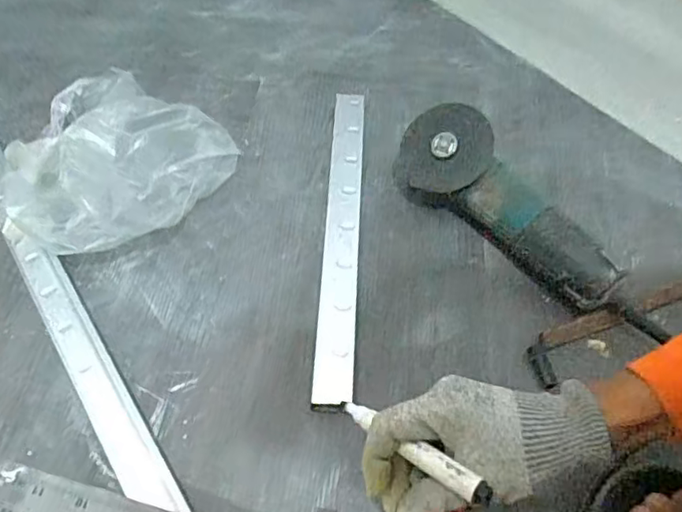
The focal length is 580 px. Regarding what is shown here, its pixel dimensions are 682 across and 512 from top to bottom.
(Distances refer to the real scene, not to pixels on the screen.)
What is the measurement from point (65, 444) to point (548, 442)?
0.426m

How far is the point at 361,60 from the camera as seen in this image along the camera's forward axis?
0.846m

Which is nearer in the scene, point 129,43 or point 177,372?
point 177,372

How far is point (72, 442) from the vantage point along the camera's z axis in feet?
1.775

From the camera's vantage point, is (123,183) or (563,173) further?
(563,173)

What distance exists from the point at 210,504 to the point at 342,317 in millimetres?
207

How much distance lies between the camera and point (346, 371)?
1.798 ft

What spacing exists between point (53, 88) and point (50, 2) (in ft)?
1.056

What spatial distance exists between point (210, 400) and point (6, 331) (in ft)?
0.764

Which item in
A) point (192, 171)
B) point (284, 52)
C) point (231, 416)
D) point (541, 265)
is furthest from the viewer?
point (284, 52)

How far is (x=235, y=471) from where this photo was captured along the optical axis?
0.518 meters

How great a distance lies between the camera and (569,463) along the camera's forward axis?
14.99 inches

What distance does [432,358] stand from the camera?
584mm

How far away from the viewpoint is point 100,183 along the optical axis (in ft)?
1.981

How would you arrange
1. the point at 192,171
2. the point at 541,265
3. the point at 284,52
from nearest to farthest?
the point at 541,265 → the point at 192,171 → the point at 284,52

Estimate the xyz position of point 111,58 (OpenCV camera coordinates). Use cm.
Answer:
(-32.4, -27.9, 82.6)

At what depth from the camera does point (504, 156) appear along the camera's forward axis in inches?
29.62

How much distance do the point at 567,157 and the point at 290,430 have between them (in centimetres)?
48.5

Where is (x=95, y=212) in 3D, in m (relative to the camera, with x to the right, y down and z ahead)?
(-0.250, -0.044, 0.596)

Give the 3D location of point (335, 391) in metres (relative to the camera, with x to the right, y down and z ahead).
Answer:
(-0.005, 0.125, 0.539)

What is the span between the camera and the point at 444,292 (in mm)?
626

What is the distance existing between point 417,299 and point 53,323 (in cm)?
37.0
